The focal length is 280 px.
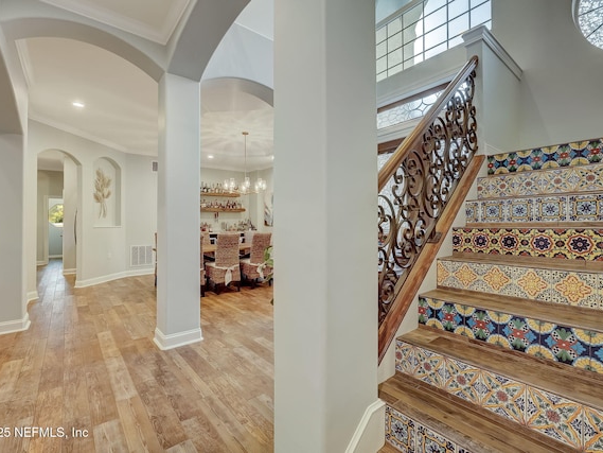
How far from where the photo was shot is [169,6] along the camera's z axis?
90.9 inches

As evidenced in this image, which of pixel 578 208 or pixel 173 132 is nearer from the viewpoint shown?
pixel 578 208

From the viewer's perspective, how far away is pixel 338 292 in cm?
97

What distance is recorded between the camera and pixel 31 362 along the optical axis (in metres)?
2.37

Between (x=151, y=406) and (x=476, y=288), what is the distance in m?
2.02

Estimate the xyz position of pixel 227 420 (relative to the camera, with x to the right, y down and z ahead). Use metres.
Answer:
(-0.42, 1.10, 1.60)

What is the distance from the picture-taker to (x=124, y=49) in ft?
8.36

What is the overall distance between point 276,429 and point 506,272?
4.19 feet

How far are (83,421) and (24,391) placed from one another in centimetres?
70

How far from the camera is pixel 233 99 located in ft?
13.1

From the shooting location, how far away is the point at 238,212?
8.81 metres

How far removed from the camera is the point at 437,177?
67.9 inches

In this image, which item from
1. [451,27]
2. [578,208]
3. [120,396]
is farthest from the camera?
[451,27]

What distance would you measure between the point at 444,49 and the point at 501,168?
2936 millimetres

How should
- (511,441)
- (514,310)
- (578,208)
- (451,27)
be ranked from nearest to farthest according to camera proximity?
(511,441) < (514,310) < (578,208) < (451,27)

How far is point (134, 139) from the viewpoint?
5.75 meters

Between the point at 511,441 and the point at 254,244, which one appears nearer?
the point at 511,441

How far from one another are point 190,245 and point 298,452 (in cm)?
212

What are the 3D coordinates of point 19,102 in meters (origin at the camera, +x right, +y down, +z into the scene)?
(-2.79, -1.23, 2.86)

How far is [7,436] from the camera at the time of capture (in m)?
1.54

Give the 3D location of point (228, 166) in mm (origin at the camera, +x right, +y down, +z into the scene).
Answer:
(-2155, -1795, 8360)

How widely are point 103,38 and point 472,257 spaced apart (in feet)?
10.9

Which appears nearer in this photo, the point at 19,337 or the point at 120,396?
the point at 120,396
